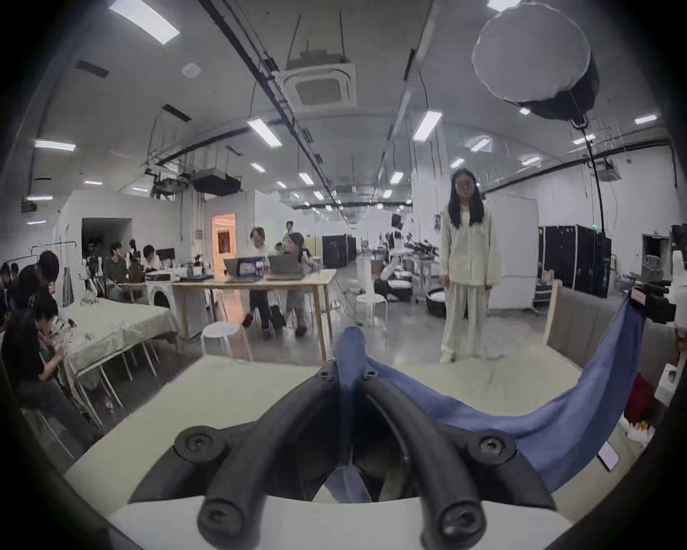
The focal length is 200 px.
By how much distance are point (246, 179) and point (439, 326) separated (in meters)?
7.480

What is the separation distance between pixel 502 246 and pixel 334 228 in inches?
242.31

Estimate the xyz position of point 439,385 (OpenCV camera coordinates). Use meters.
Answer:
(0.388, 0.448, 0.695)

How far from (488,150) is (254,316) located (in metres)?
8.430

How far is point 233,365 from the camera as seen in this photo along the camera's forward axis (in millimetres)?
856

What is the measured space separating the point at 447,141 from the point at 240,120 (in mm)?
6151

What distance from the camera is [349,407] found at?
87 mm

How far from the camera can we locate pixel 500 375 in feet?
2.175

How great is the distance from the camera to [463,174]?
3.958 feet

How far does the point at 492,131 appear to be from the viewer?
4399 millimetres

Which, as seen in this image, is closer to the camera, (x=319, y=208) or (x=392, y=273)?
(x=392, y=273)

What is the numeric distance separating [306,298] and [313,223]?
604.7 centimetres

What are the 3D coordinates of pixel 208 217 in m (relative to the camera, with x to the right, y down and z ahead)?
(-4.993, -2.127, 6.246)

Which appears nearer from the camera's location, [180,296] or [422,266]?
[180,296]

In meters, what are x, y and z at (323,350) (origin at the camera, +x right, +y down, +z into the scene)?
(-0.180, 0.663, 1.722)

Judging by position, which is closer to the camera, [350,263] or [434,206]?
[434,206]

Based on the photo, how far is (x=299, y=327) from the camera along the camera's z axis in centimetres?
225.5

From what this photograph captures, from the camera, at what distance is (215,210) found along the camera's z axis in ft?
20.379

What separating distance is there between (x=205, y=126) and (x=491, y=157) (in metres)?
9.210

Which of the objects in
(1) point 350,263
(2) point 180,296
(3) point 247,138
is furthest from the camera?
(1) point 350,263

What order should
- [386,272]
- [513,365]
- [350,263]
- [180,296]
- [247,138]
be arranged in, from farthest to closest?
1. [350,263]
2. [247,138]
3. [386,272]
4. [180,296]
5. [513,365]

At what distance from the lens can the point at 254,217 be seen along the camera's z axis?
610.2 centimetres

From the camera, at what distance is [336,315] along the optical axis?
9.711 feet
